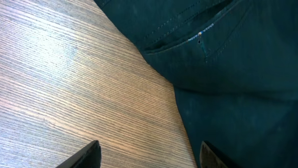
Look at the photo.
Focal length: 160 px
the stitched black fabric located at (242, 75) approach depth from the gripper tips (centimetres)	8.1
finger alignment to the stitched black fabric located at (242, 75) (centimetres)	right: 9.1, then up: 1.5
